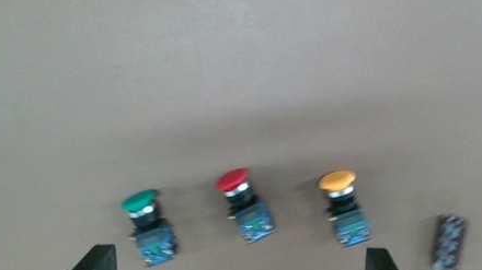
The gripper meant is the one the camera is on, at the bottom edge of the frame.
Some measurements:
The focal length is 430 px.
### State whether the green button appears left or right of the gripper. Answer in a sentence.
The green button lies to the gripper's left.

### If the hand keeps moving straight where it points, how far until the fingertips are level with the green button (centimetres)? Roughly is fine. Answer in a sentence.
In the pointing direction, the distance still to close between the jaws and the green button is 29 centimetres.

